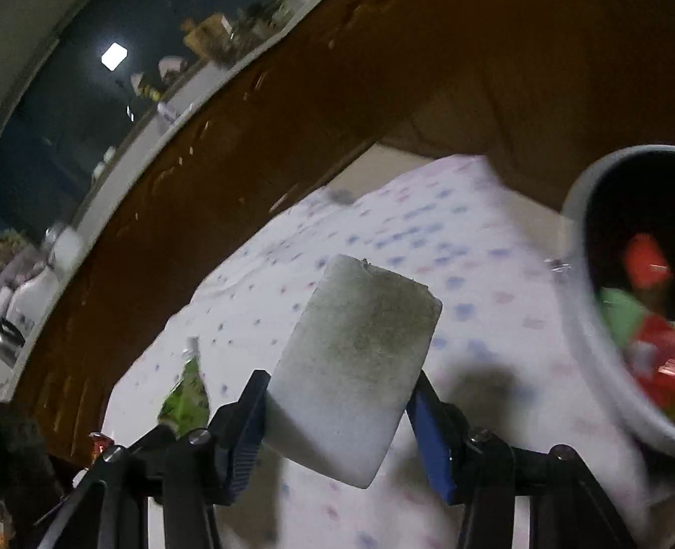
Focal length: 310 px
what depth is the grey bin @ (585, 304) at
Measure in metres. about 0.110 m
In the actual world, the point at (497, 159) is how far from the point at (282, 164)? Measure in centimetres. about 101.5 cm
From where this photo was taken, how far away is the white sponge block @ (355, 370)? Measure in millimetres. about 101 mm
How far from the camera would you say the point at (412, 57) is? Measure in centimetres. about 65.7 cm
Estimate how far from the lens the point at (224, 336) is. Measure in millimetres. about 356 mm
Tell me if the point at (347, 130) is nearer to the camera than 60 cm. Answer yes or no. no
